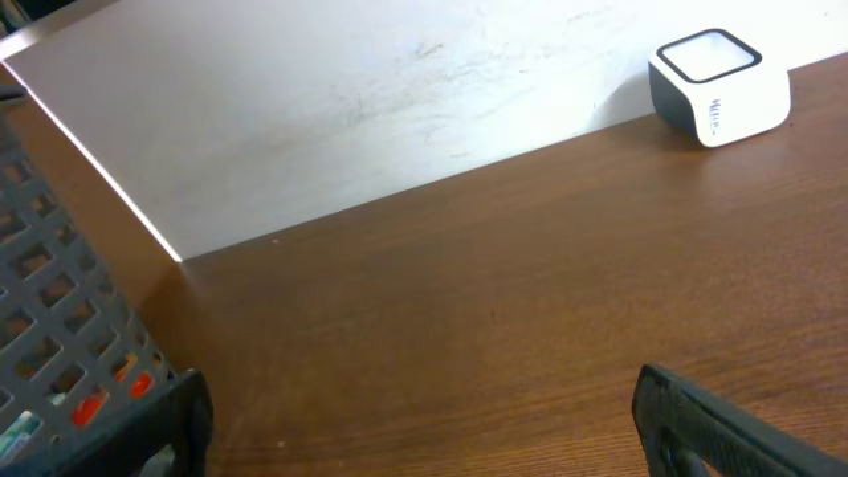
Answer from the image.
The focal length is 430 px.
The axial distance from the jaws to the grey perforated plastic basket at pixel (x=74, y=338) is 5 in.
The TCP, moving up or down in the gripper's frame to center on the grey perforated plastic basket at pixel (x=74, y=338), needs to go 4 in down.
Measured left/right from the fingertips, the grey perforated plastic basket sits 8 in to the left.
